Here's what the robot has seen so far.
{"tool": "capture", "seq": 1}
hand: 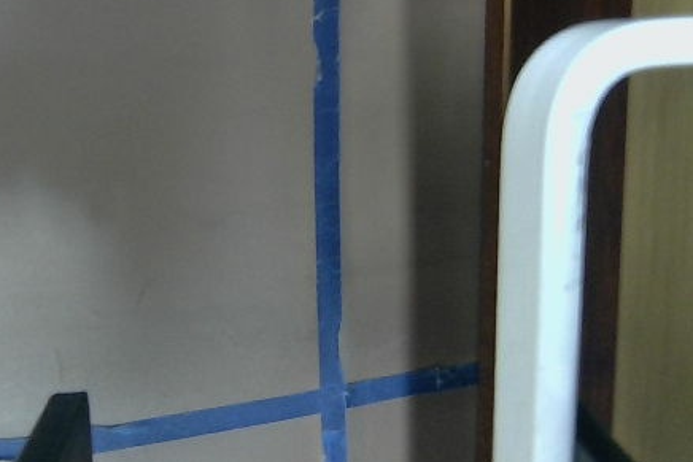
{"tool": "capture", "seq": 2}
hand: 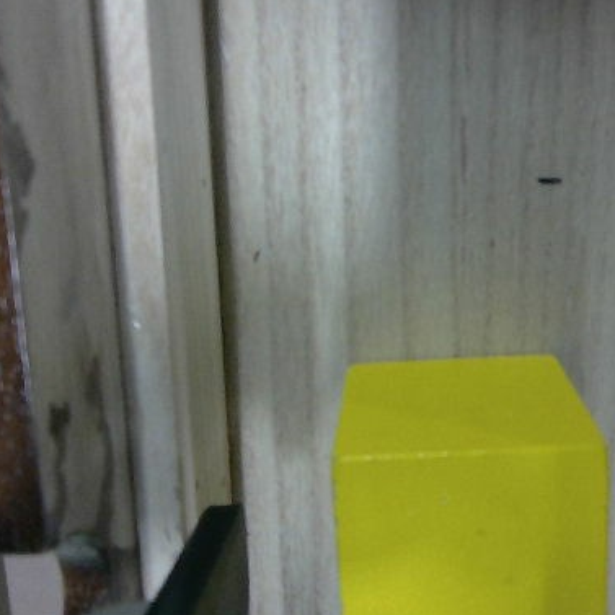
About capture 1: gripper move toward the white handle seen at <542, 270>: 5 centimetres to the right, 3 centimetres up, 1 centimetre back
